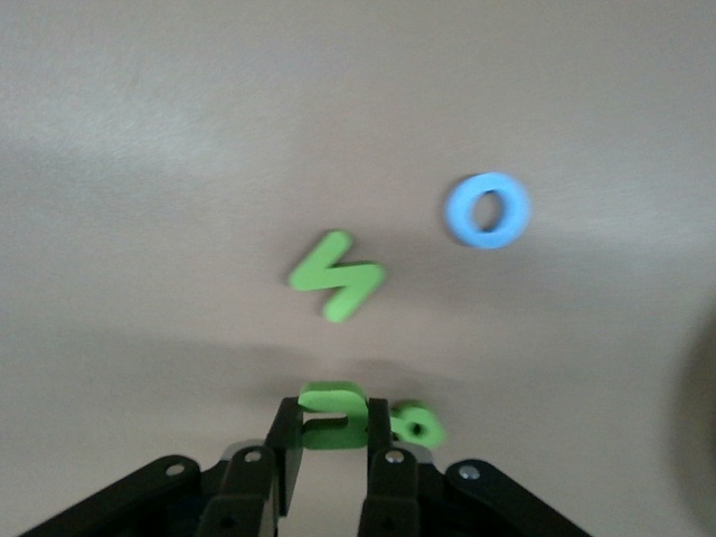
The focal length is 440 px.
What is the depth value of the surface at column 235, row 191? -> The camera is 185 mm from the surface at column 235, row 191.
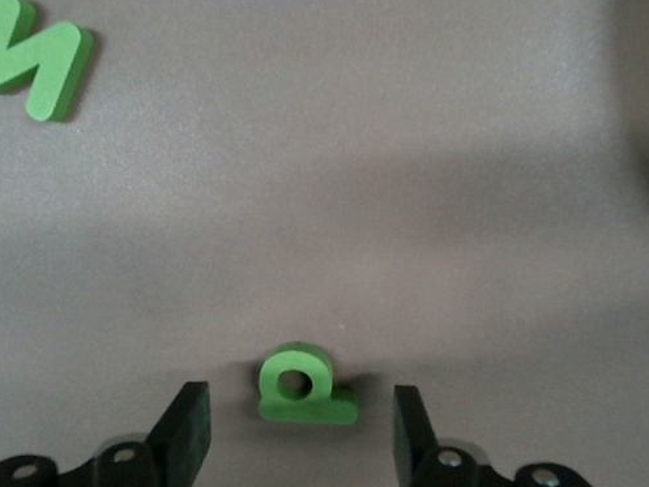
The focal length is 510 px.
What is the depth value of the surface at column 75, row 125? -> The camera is 163 mm from the surface at column 75, row 125.
